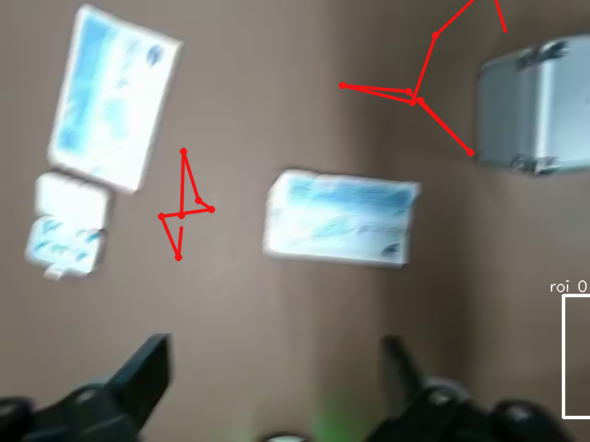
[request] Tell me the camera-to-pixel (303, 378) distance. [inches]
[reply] Close to 27.4 inches.
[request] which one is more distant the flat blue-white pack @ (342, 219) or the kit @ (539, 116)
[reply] Probably the flat blue-white pack.
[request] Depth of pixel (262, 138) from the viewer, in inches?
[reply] It's 22.8 inches away.
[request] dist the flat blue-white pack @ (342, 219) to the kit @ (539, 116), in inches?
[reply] Estimated: 11.9 inches.
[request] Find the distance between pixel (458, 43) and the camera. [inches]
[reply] I'd estimate 21.6 inches.
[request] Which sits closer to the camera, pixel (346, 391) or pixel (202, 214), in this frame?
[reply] Looks like pixel (202, 214).
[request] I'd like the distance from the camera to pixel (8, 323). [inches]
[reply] Somewhere near 25.8 inches.
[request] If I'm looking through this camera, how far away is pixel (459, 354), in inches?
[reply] It's roughly 27.1 inches from the lens.
